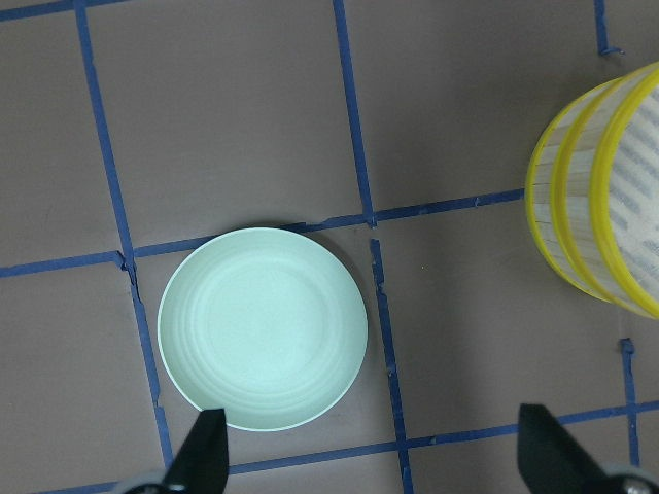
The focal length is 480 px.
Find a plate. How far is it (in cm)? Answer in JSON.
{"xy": [262, 327], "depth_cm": 48.7}
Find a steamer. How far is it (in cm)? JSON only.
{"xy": [577, 236], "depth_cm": 39.0}
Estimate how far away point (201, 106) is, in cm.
46.7
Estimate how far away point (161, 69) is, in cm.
46.3
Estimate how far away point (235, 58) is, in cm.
46.2
